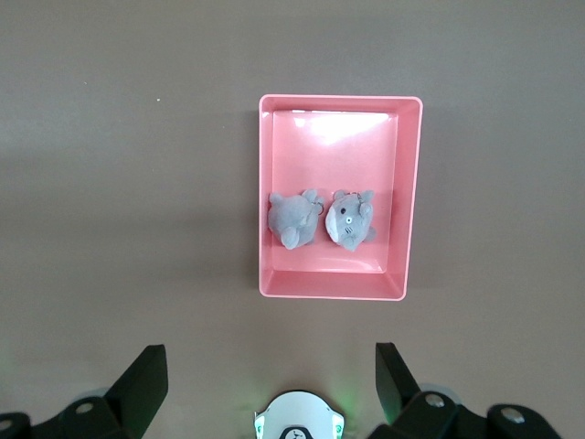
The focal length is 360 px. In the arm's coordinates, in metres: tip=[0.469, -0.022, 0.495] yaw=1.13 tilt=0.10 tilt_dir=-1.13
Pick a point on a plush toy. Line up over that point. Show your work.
Plush toy: pixel (350, 214)
Where the gripper would land: (302, 204)
Offset right in the image ≈ 0.079 m
Offset up in the image ≈ -0.013 m
Image right, in the arm's axes = (cos(yaw), sin(yaw)) = (cos(1.13), sin(1.13)) = (0.427, 0.904)
Image up, in the arm's axes = (-sin(yaw), cos(yaw)) = (-0.904, 0.427)
Move = offset right · image right + offset up · image up = 0.079 · (0.427, 0.904) + (-0.013) · (-0.904, 0.427) = (0.045, 0.066) m
New position = tip + move = (0.469, -0.022) + (0.045, 0.066) = (0.514, 0.044) m
Distance to move = √(0.045² + 0.066²) = 0.080 m
Lined up to begin with (within 0.02 m)? 0.080 ≥ 0.02, so no
